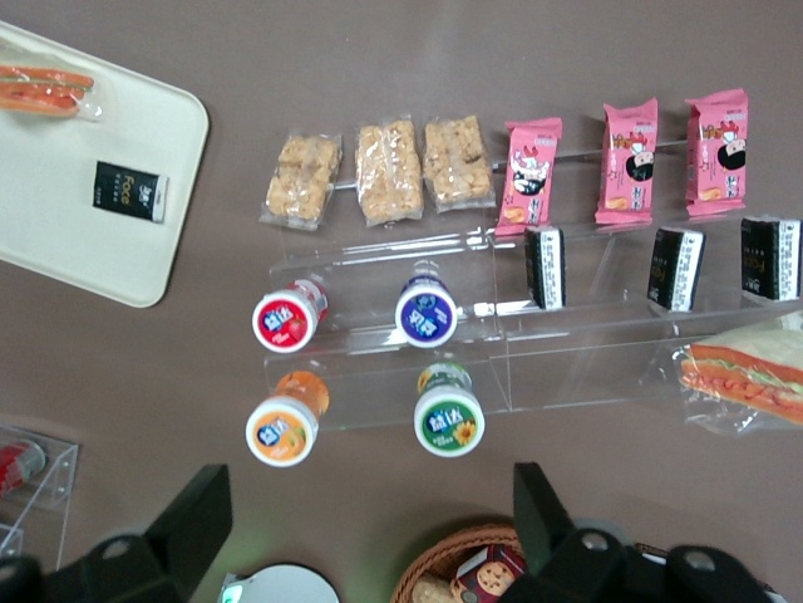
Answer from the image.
What's the forward offset of the green gum at (449,421) from the fingertips along the tool axis (millimetres)?
216 millimeters.
Which direction and how far sideways to align the fingertips with the green gum at (449,421) (millimetres)?
Right 42 millimeters.
